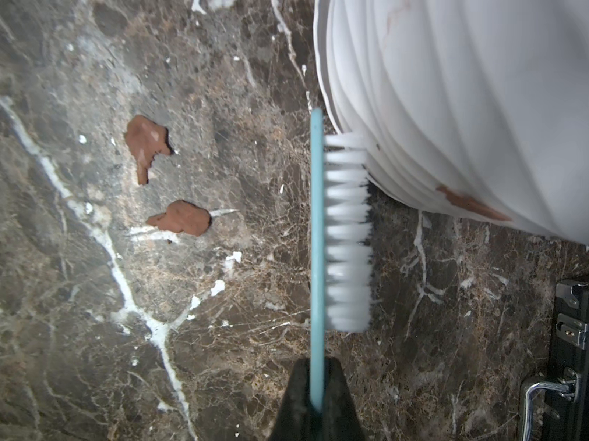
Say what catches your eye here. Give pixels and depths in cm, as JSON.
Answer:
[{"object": "light-blue brush", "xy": [317, 229], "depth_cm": 7.7}]

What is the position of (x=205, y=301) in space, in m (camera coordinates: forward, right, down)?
(0.190, -0.065, 0.057)

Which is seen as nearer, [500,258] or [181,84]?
[181,84]

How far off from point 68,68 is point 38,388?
0.648 feet

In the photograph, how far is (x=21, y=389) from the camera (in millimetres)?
180

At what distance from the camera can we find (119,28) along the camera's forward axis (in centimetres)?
16.2

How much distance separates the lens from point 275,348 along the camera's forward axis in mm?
202

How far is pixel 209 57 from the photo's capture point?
17.0cm

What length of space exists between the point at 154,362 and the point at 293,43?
0.778ft

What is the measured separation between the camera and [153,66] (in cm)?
16.7

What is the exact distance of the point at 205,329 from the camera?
0.192m

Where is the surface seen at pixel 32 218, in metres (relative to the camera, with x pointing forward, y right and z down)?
(0.168, -0.163, -0.001)

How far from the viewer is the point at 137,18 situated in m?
0.162

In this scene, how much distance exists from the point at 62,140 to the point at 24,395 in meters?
0.163

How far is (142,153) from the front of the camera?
6.68 inches

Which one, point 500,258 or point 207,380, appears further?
point 500,258

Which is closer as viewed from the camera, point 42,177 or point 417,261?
point 42,177

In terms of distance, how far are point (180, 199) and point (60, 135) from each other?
75mm
